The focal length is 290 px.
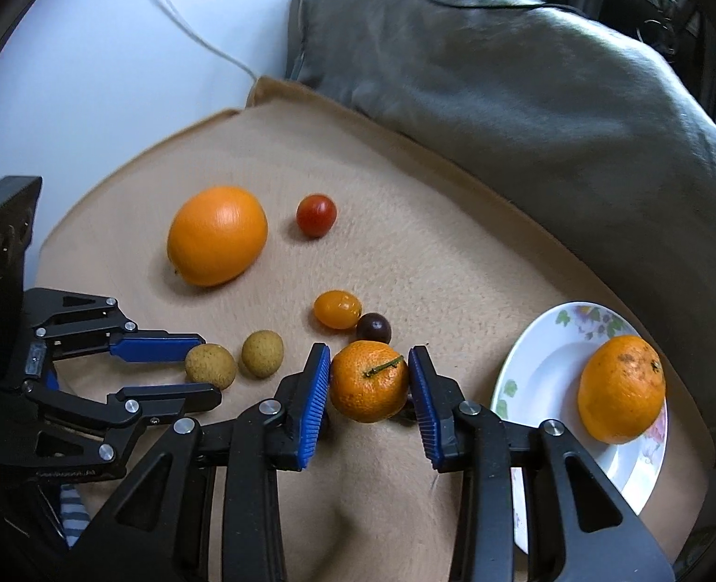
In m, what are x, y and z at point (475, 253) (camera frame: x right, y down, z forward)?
(0.091, -0.028, 0.208)

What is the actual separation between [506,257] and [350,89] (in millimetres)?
255

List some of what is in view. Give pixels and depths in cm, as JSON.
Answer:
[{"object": "grey pillow", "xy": [503, 78], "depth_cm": 14.7}, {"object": "white flowered plate", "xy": [541, 360], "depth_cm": 15.1}, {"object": "mandarin", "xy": [369, 381], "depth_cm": 11.0}]

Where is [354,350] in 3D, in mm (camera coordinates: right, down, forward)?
(-1, 25, 120)

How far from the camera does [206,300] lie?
18.5 centimetres

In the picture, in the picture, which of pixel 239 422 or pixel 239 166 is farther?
pixel 239 166

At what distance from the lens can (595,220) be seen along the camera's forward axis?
0.151 metres

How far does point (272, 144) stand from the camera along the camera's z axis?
275 millimetres

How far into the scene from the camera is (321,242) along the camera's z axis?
0.212 metres

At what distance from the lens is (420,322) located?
0.595 feet

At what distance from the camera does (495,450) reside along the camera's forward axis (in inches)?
2.37

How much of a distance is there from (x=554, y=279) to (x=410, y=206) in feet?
0.443

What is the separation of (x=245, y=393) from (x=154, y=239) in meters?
0.166

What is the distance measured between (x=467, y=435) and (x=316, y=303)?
0.395ft

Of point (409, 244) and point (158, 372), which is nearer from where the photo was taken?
point (158, 372)

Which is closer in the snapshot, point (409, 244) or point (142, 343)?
point (142, 343)

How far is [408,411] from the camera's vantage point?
0.141m

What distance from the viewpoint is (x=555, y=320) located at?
153mm
